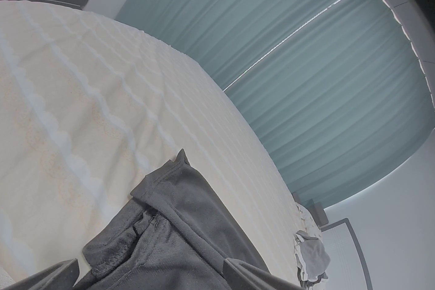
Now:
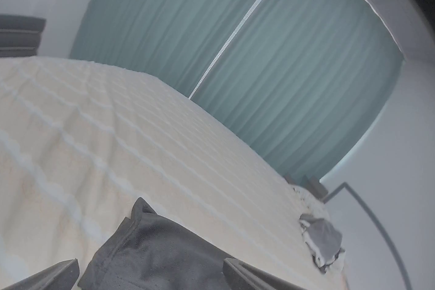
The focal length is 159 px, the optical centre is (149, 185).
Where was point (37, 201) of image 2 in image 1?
[102, 125]
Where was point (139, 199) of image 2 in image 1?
[182, 150]
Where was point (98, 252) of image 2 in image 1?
[147, 176]
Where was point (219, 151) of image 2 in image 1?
[241, 145]
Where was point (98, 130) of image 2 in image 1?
[151, 90]
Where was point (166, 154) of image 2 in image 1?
[200, 128]
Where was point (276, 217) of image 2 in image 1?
[277, 219]
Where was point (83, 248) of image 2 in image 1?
[134, 171]
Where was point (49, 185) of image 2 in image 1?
[112, 116]
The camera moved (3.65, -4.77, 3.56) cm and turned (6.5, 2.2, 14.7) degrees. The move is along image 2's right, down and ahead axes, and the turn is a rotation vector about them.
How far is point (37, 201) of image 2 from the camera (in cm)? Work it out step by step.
In image 1: (102, 125)
Lens distortion: too large to triangulate
Estimated depth: about 13.4 cm
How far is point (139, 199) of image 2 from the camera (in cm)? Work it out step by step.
In image 1: (182, 150)
Lens distortion: small
Without the rotation = (182, 150) rotated by (-6.5, -2.2, -14.7) degrees = (168, 162)
Parallax in y = 162 - 199 = -37 px
Pixels from centre = 162 - 185 = -23 px
Depth = (focal length * move down - pixels from centre * move ahead) / parallax = (159 * (-4.77) - (-23) * 3.56) / (-37) = (-758.43 - (-81.88)) / (-37) = -676.55 / (-37) = 18.3 cm
